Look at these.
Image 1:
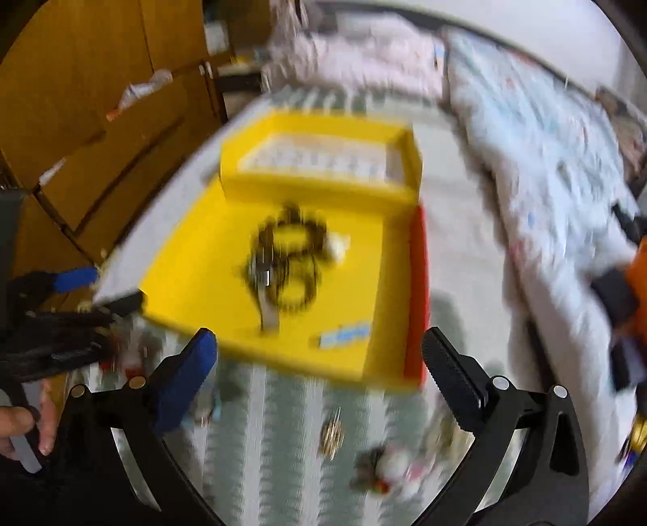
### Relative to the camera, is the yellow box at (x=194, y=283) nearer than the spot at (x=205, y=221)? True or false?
true

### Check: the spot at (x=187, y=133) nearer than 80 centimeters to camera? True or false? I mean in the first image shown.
false

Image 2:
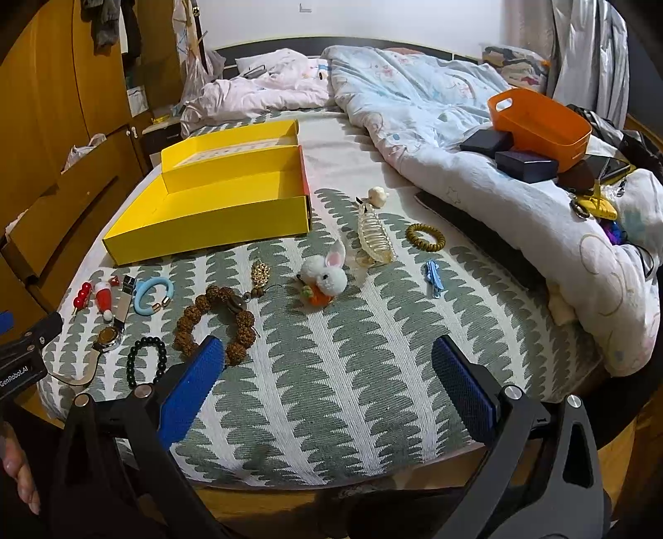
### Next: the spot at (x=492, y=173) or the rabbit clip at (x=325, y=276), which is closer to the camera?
the rabbit clip at (x=325, y=276)

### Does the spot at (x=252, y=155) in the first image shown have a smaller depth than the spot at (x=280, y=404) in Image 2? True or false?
false

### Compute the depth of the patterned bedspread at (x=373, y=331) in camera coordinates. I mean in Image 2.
24.1 centimeters

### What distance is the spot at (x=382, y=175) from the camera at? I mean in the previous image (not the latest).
37.7 centimeters

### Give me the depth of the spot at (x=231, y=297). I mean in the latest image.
25.3 centimeters

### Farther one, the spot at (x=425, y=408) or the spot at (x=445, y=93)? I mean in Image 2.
the spot at (x=445, y=93)

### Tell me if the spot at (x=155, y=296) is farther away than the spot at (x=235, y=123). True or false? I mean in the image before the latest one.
false

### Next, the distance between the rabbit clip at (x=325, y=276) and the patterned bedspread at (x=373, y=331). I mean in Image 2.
7.1 centimeters

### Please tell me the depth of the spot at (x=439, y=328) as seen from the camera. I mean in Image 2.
23.5 centimeters

